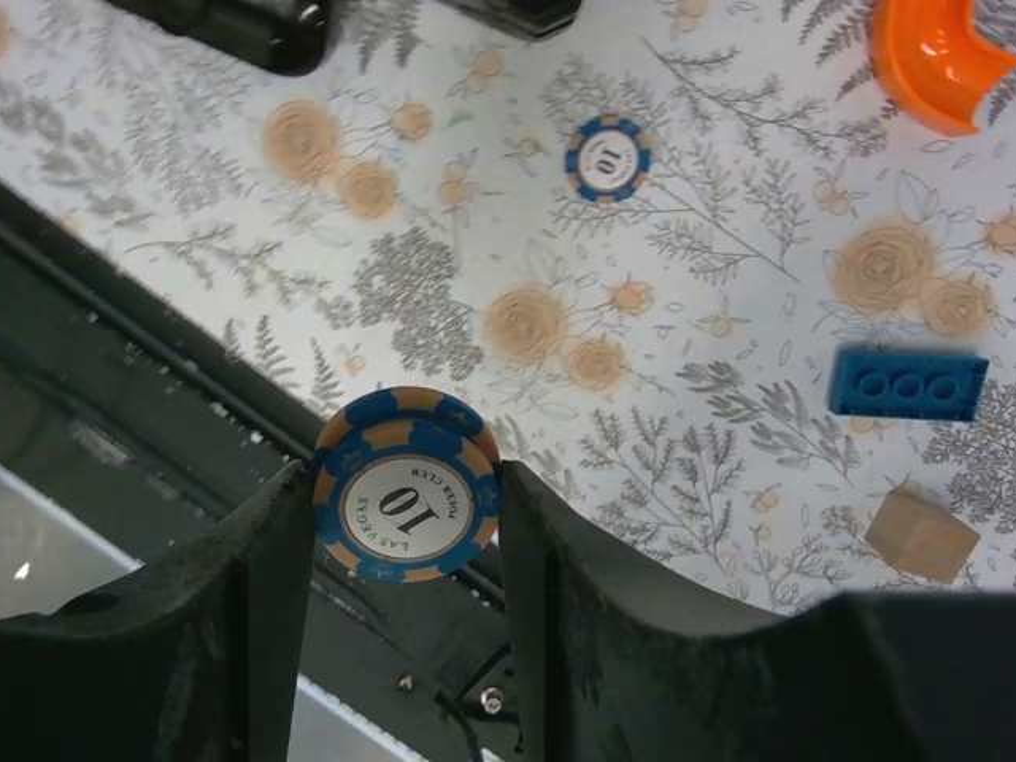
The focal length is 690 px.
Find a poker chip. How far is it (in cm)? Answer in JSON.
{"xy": [607, 167], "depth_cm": 32.8}
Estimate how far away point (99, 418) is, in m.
0.401
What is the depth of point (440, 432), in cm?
13.5
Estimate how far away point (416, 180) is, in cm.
34.3
